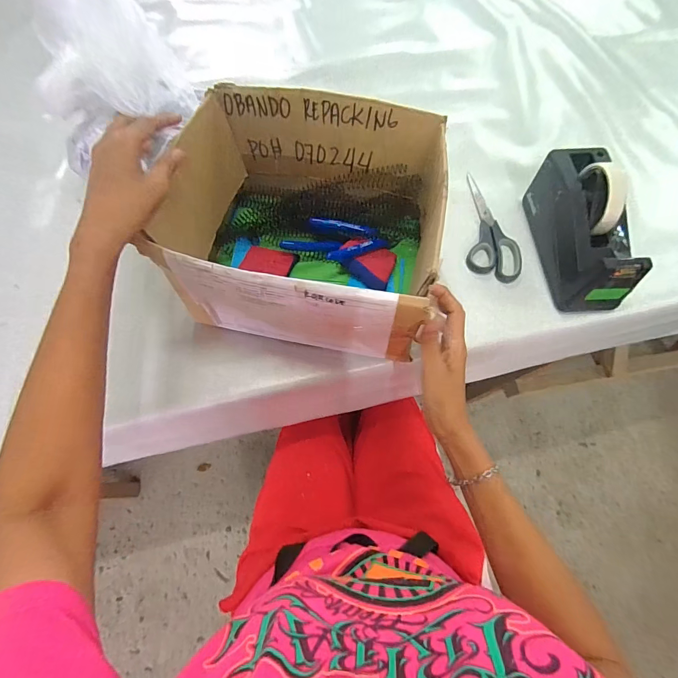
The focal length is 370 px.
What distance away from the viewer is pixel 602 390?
4.089ft

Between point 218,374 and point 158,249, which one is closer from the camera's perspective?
point 158,249

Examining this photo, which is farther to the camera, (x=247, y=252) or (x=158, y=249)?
(x=247, y=252)

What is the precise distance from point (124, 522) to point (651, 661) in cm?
143.2

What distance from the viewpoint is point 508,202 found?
0.570m

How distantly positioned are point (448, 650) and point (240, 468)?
1043 mm

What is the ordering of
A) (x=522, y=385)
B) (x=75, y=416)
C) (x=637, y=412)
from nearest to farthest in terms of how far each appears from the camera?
(x=75, y=416) < (x=522, y=385) < (x=637, y=412)

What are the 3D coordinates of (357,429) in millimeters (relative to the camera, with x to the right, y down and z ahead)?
(33, 164, 678)

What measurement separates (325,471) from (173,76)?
0.575 meters

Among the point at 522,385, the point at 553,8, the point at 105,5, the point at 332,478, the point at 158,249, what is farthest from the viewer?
the point at 522,385

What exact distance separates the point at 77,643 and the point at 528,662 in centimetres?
25.5

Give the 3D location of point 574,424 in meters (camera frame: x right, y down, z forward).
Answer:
(0.762, 0.277, 1.213)

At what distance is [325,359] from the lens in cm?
46.1

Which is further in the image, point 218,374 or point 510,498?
point 218,374

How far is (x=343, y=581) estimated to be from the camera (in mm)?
289

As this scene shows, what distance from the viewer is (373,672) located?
0.712ft

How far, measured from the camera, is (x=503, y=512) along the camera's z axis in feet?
1.137

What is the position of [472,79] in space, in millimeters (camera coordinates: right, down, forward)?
(238, -464, 671)

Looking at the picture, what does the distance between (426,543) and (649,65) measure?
2.977 feet

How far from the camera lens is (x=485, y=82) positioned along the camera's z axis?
0.666 metres

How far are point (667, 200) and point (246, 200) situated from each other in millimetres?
636

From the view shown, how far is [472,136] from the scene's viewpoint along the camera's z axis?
621mm

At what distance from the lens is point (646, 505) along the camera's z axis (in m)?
1.090
